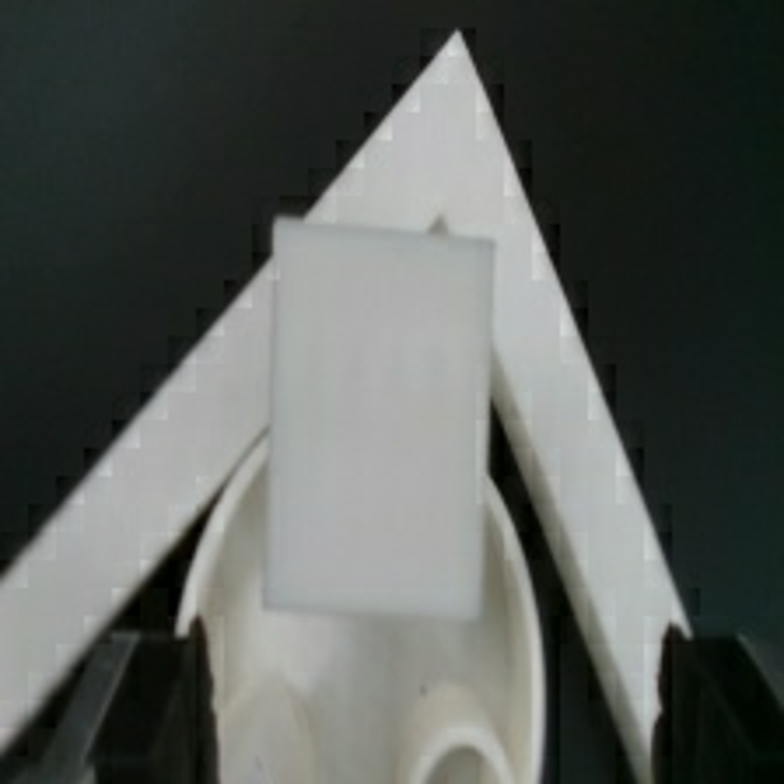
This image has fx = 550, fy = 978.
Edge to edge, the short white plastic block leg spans 1.3 inches.
